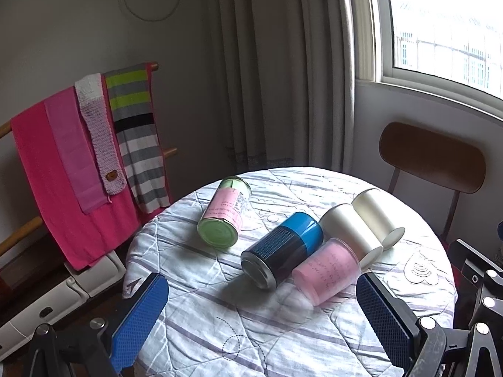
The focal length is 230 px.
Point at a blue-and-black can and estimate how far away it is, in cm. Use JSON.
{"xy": [272, 258], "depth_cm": 26.1}
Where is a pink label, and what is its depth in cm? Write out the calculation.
Pixel: (227, 204)
Edges: (211, 200), (243, 212)
Size in pixels = sqrt((243 - 211)^2 + (212 - 200)^2) = 34 px
Actual size: about 5.6 cm
Distance from the camera = focal length * actual size / size in pixels = 230 * 5.6 / 34 = 37.9 cm
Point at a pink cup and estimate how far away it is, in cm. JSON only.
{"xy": [326, 273], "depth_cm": 24.0}
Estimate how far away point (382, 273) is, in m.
0.28
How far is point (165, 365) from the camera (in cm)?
19.6
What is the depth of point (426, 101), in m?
0.61
